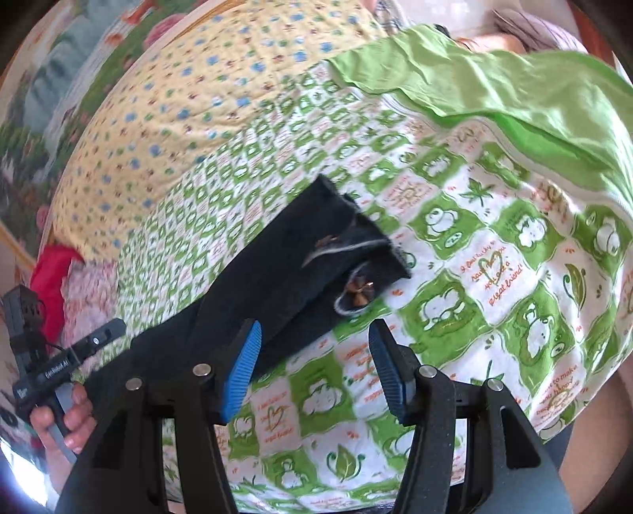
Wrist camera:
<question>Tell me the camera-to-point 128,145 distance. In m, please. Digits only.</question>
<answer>0.479</answer>
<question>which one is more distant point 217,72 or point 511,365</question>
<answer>point 217,72</answer>
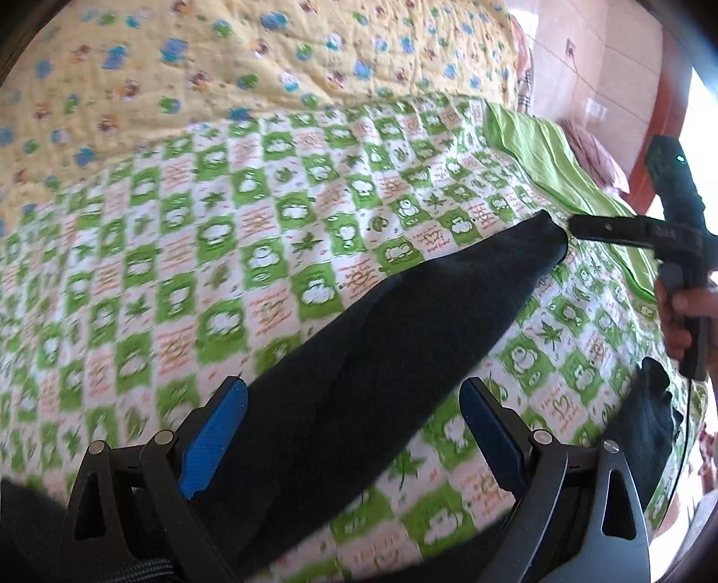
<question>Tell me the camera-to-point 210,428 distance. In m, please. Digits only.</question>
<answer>0.076</answer>
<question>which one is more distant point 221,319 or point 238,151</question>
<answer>point 238,151</answer>
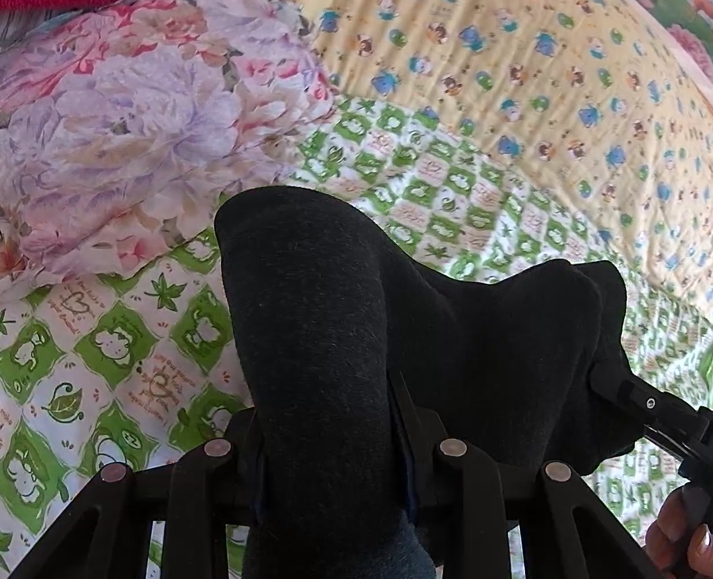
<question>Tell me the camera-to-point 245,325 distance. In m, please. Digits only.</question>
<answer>0.107</answer>
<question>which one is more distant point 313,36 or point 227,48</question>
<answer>point 313,36</answer>
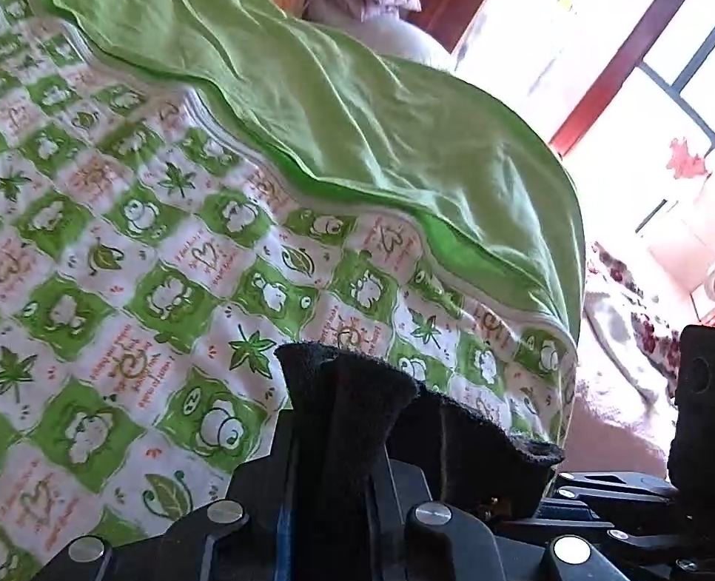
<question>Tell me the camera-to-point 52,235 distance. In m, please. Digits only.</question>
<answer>0.215</answer>
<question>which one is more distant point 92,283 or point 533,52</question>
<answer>point 533,52</answer>
